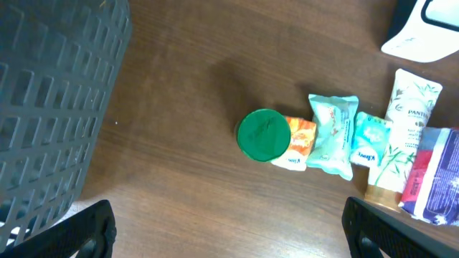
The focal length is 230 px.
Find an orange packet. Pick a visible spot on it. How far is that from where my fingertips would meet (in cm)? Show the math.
Where the fingertips would meet: pixel (228, 211), depth ≈ 9.5 cm
Orange packet: pixel (290, 161), depth ≈ 34.4 cm
Ahead = object depth − fingertip depth = 34.4 − 9.5 = 24.9 cm
Right of the fingertips ≈ 9.0 cm
Down from the fingertips ≈ 1.3 cm
Distance = √(ahead² + right² + down²) = √(24.9² + 9.0² + 1.3²) = 26.5 cm
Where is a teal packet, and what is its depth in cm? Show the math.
Pixel: (335, 108)
Opposite edges: (330, 173), (333, 97)
Size in the image = √((333 − 330)² + (173 − 97)²) = 76 px
Real size ≈ 11.6 cm
Depth = focal length × real size / size in the image = 230 × 11.6 / 76 = 35.1 cm
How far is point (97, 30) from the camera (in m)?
0.25
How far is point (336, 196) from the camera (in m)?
0.38
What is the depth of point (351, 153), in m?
0.34
